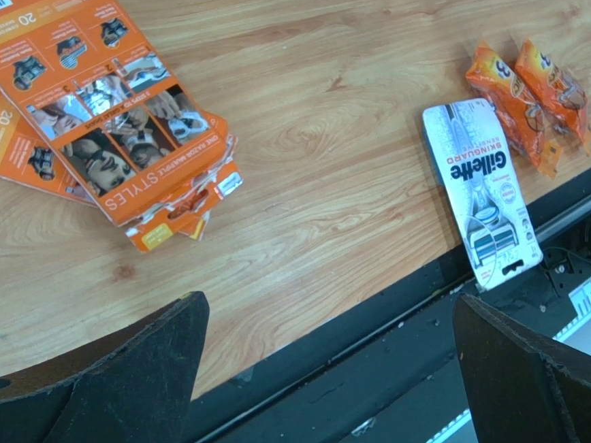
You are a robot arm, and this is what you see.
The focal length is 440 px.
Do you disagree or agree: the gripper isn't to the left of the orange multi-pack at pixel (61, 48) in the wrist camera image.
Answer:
agree
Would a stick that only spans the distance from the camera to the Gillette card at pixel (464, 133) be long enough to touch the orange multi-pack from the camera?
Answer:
yes
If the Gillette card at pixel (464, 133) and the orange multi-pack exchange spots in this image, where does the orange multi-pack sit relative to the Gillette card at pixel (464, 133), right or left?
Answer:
right
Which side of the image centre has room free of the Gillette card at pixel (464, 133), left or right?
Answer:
left
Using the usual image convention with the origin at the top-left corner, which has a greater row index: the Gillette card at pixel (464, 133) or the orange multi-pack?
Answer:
the Gillette card
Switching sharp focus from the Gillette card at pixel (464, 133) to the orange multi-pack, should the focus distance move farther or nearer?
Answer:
nearer
